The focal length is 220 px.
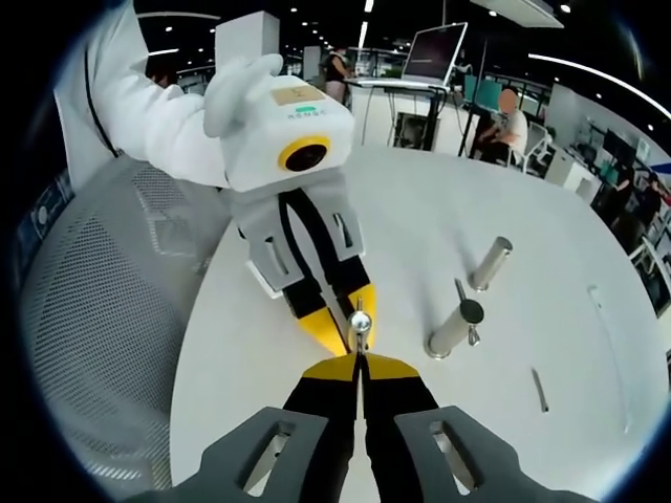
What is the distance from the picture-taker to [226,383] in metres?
0.140

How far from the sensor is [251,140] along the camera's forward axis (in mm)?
83

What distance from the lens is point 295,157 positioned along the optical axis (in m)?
0.098

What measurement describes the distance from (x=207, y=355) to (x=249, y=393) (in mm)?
53

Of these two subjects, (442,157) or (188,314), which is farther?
(442,157)

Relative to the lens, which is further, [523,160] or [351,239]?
[523,160]

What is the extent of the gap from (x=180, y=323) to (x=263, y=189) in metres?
0.194

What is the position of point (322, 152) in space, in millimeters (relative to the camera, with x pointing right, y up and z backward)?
(-13, 52, -102)

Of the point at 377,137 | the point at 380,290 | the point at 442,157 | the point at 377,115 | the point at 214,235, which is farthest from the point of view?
the point at 377,137

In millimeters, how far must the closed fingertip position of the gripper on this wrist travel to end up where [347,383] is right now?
49

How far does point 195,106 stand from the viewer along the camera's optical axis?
125mm

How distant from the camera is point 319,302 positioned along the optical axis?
0.136 metres

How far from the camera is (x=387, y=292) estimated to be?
21.0cm

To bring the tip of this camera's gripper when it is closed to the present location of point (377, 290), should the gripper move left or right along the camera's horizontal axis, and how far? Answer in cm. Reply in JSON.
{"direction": "right", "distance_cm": 2.4}

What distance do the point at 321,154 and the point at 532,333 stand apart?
0.263 m

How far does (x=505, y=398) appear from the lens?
0.427 feet

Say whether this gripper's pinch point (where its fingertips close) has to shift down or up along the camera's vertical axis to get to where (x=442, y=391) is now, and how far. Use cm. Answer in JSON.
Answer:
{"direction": "down", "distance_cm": 4.6}

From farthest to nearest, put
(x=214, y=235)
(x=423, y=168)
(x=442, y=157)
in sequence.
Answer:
1. (x=442, y=157)
2. (x=423, y=168)
3. (x=214, y=235)

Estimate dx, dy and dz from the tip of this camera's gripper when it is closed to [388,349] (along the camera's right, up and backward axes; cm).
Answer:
(2.9, -1.4, -4.5)

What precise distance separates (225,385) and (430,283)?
214 millimetres

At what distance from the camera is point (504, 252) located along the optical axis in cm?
17.0

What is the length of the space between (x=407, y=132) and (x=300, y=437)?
9.288 feet

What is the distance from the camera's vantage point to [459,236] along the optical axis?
27.3 centimetres

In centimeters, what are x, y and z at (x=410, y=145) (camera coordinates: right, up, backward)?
(74.5, 134.8, -238.3)

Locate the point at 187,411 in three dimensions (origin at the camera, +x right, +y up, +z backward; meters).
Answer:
(-0.134, -0.129, -0.114)

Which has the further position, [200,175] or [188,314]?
[188,314]

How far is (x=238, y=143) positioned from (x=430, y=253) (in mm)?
224
